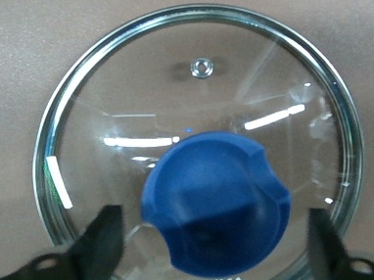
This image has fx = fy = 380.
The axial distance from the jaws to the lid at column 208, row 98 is 4.5cm.
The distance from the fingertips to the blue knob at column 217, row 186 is 2.4cm.
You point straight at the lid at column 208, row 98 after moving 0.6cm to the left and 5.5cm up.
